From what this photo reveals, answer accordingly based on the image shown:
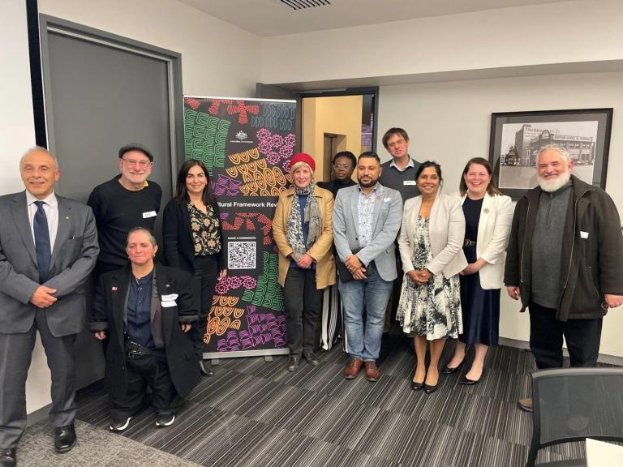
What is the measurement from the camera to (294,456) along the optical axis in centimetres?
232

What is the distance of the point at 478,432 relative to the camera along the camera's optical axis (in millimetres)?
2527

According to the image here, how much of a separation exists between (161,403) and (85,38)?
2313mm

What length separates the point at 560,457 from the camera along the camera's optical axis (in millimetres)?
2289

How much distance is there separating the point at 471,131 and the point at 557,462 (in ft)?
9.78

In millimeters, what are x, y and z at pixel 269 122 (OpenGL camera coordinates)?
(-314, 832, -3314)

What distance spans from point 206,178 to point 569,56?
108 inches

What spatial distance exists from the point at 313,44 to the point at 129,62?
5.62 ft

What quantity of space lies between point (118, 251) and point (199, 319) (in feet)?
2.53

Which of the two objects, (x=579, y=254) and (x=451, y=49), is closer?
(x=579, y=254)

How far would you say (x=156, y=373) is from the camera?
256cm

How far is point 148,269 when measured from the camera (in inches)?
100

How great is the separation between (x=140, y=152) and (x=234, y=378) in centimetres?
168

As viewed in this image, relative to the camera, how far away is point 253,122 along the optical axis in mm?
3281

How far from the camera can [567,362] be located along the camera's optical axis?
350 centimetres

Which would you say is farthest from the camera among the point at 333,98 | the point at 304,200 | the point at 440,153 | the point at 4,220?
the point at 333,98

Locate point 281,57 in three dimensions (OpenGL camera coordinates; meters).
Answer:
(-0.29, 1.70, -4.27)

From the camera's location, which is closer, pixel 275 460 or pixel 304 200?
pixel 275 460

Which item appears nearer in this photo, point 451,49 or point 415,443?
point 415,443

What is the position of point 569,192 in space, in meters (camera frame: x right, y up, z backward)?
(1.38, 0.22, -2.37)

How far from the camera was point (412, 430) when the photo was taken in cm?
255

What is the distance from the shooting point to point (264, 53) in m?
4.34

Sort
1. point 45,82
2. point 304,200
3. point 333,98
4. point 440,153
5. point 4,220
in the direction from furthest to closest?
point 333,98 → point 440,153 → point 304,200 → point 45,82 → point 4,220
